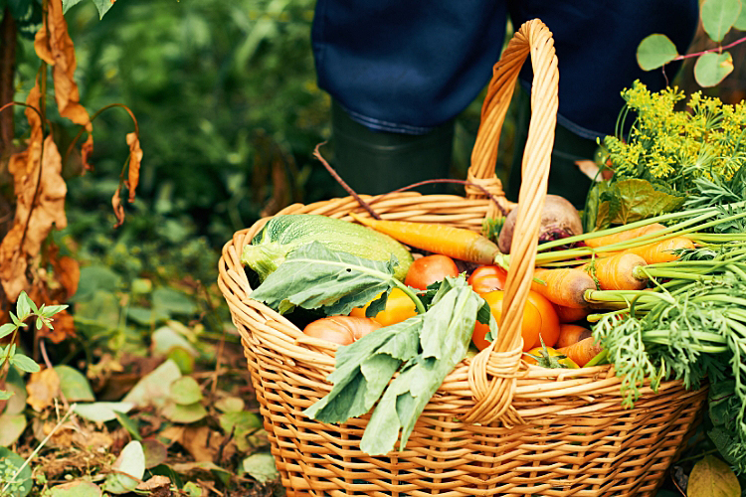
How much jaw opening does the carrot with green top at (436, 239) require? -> 2.8cm
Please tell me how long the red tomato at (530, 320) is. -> 7.4cm
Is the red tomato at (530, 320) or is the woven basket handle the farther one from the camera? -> the red tomato
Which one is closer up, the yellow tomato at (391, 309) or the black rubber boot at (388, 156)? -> the yellow tomato
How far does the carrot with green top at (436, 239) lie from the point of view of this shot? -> 89.2cm
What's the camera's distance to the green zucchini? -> 84.1cm
